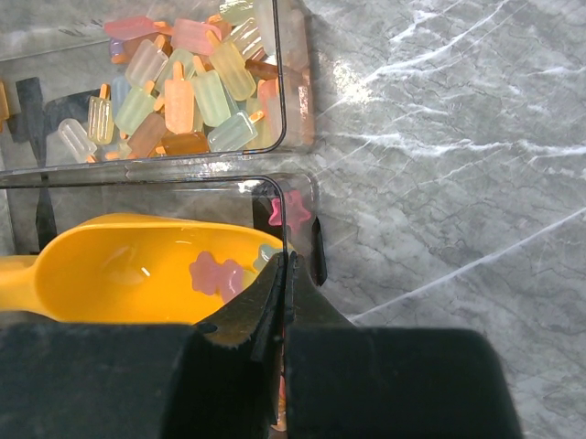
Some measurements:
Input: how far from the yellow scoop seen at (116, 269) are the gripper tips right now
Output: roughly 9.1 cm
